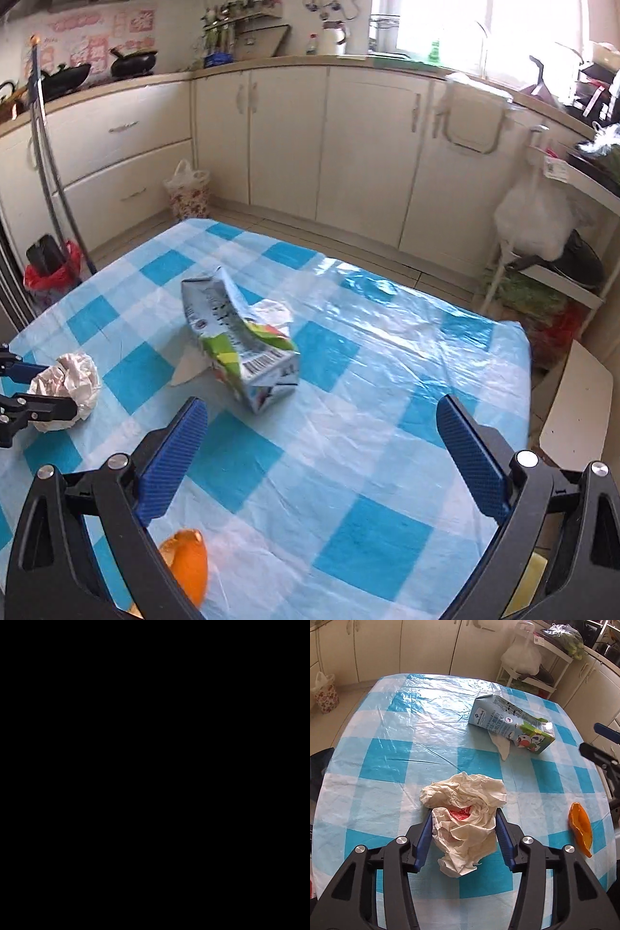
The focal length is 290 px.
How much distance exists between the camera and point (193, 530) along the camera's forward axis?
125 mm

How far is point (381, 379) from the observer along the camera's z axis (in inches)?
8.82

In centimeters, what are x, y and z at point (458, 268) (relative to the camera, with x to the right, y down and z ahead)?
(53.3, -15.4, 95.7)

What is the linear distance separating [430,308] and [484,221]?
74.4 cm

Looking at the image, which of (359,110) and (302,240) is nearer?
(359,110)

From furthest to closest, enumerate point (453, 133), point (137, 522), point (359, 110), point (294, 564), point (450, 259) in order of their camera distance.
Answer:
point (450, 259), point (359, 110), point (453, 133), point (294, 564), point (137, 522)

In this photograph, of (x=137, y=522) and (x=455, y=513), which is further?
(x=455, y=513)

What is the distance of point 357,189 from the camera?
102.2cm

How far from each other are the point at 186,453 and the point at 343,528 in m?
0.115

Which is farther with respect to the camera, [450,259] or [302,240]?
[302,240]

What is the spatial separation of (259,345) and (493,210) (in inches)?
35.70

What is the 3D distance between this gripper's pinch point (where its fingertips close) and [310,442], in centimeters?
7.5

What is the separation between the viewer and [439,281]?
1.063 m

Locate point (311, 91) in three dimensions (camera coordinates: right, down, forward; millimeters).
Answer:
(-3, -805, 864)

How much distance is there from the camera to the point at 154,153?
1.099m

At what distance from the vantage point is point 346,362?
23.6 cm

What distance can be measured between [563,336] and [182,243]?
99.2cm

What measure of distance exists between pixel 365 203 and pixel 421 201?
0.220m

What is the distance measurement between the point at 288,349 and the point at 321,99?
1045mm

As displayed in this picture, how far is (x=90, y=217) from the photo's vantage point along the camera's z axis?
0.955 m

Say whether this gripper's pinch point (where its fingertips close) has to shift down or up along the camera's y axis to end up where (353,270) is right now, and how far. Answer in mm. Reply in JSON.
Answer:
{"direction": "up", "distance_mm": 85}

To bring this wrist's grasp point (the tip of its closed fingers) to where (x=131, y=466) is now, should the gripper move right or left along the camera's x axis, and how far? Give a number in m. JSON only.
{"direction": "left", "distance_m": 0.057}

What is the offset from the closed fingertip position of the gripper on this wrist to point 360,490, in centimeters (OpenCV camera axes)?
(2.4, 7.3, 3.0)

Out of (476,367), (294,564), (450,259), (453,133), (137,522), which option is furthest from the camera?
(450,259)

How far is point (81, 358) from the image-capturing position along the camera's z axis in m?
0.186

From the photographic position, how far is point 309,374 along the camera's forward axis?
22.6cm

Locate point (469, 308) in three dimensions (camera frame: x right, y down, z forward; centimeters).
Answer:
(56.6, -1.1, 93.2)
